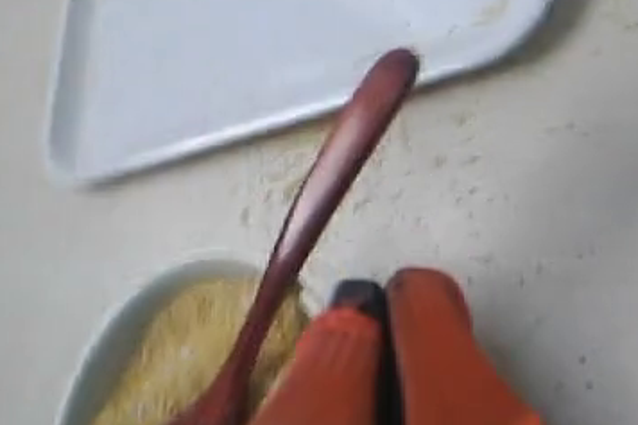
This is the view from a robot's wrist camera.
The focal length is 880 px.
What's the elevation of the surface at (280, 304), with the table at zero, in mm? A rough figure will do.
55 mm

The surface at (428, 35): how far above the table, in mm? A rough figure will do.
0 mm

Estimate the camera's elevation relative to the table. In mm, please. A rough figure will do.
253 mm

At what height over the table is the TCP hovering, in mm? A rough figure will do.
149 mm

